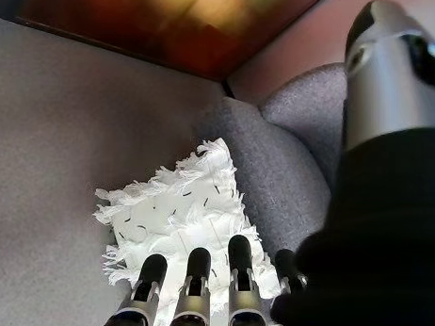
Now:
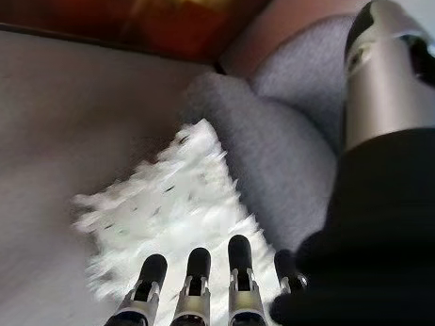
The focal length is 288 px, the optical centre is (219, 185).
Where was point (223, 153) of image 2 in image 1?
[234, 169]
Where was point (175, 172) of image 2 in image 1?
[193, 181]
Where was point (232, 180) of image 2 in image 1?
[239, 193]
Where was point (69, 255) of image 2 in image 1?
[84, 243]
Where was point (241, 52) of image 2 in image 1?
[247, 76]
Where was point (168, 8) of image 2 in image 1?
[189, 30]
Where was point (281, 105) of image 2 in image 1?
[284, 131]
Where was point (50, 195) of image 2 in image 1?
[72, 187]
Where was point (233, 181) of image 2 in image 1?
[240, 194]
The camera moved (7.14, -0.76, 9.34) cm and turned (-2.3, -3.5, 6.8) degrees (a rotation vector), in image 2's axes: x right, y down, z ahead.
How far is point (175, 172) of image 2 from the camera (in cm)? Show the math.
Match in image 1: (193, 181)
Lens distortion: small
Without the rotation = (193, 181) rotated by (2.3, 3.5, -6.8) degrees = (210, 172)
Disparity in x = 210 - 175 = 35 px
Pixels from centre = 210 - 219 = -9 px
Depth = (focal length * move right - pixels from centre * move ahead) / disparity = (288 * 7.14 - (-9) * 9.34) / 35 = (2056.32 - (-84.06)) / 35 = 2140.38 / 35 = 61.2 cm
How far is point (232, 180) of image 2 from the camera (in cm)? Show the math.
Match in image 1: (239, 193)
Lens distortion: small
Without the rotation = (239, 193) rotated by (2.3, 3.5, -6.8) degrees = (257, 178)
Disparity in x = 257 - 232 = 25 px
Pixels from centre = 257 - 219 = 38 px
Depth = (focal length * move right - pixels from centre * move ahead) / disparity = (288 * 7.14 - 38 * 9.34) / 25 = (2056.32 - 354.92) / 25 = 1701.4 / 25 = 68.1 cm
